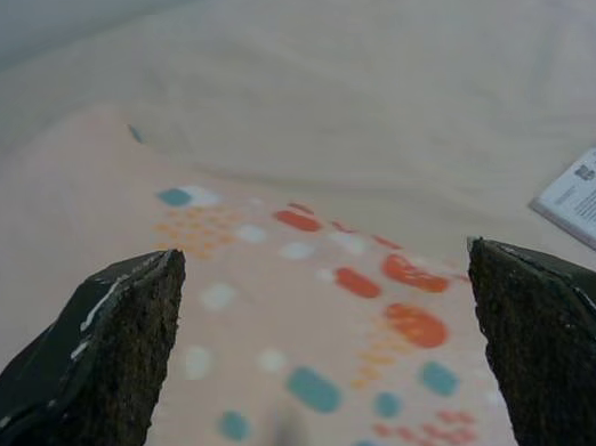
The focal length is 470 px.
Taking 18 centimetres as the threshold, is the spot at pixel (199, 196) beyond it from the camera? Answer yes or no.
yes
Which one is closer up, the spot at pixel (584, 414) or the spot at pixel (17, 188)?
It looks like the spot at pixel (584, 414) is nearer.
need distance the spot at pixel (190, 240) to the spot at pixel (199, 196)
approx 4.8 centimetres
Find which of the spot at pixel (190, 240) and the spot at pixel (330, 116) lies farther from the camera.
I think the spot at pixel (330, 116).
